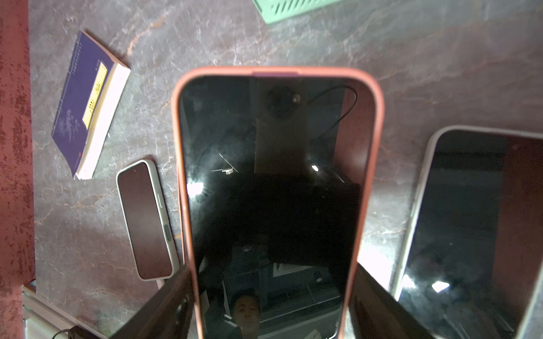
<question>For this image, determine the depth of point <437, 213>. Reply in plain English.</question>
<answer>Along the camera's viewing axis, point <437, 213> is 0.145m out.</answer>
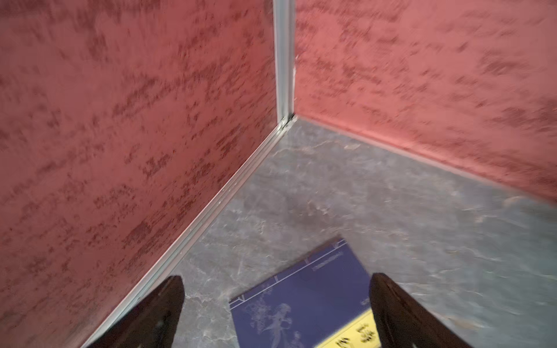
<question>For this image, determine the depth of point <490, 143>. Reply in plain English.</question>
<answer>Along the camera's viewing axis, point <490, 143> is 0.355m out.</answer>
